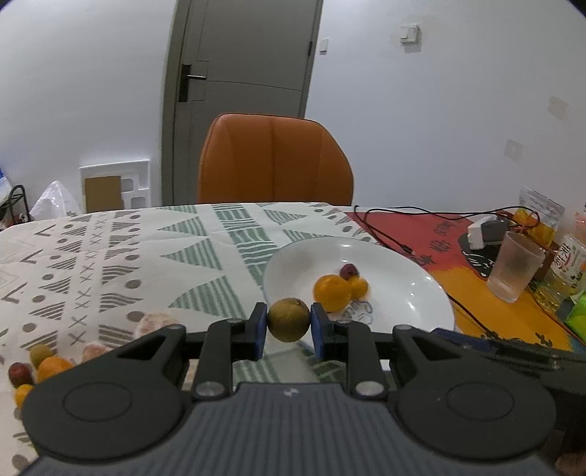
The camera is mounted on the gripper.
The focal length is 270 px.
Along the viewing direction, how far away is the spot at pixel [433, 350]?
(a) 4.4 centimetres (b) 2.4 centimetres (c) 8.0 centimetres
c
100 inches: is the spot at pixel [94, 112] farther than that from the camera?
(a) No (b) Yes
a
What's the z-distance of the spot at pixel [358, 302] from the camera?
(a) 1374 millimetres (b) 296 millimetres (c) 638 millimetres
b
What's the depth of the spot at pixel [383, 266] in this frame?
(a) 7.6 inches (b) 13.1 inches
b
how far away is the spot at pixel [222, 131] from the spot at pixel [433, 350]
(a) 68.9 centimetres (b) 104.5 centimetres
a
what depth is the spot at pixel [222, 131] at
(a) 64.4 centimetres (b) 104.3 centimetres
a
